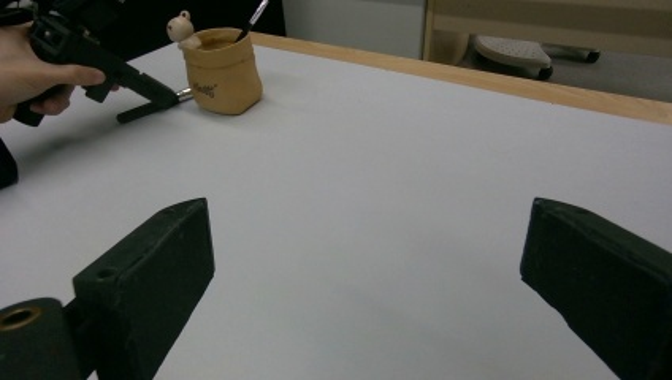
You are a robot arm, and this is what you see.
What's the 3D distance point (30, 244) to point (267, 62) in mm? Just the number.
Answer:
367
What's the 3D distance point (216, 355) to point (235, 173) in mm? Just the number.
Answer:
168
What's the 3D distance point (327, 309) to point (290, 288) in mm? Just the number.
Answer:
28
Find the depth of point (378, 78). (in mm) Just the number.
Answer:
444
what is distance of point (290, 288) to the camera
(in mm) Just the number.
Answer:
223
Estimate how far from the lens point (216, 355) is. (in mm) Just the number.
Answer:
194
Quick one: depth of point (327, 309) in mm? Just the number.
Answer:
210
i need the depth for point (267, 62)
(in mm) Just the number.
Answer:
516
